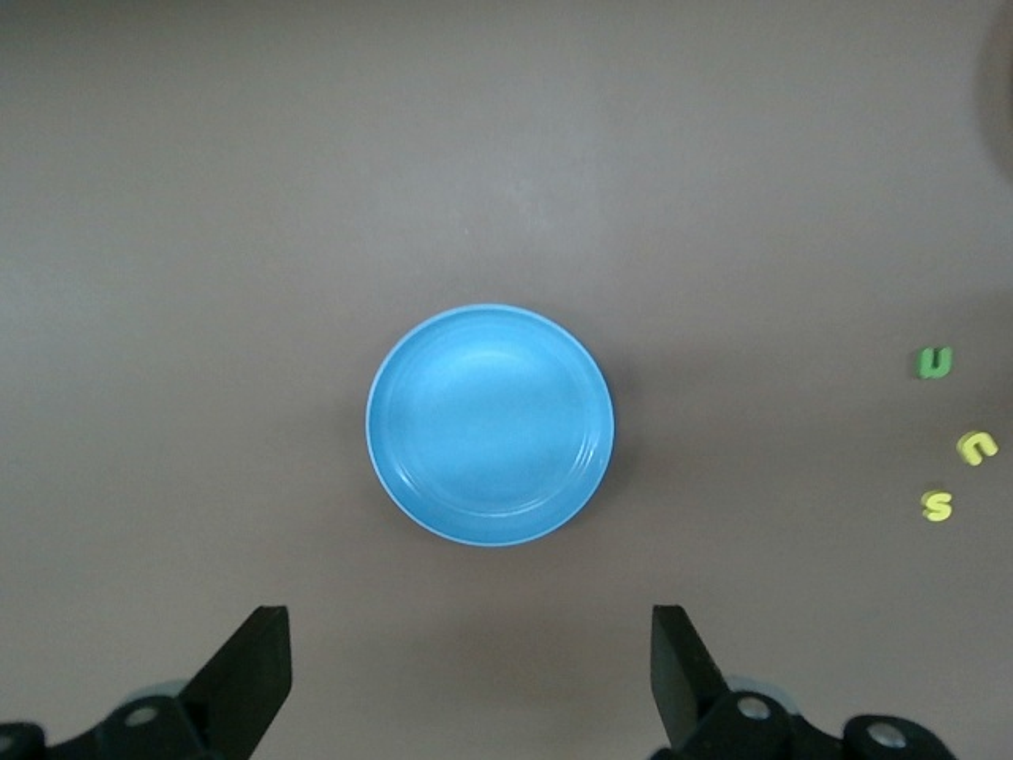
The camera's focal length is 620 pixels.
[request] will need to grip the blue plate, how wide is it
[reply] around 197 mm
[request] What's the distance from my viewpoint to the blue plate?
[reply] around 506 mm
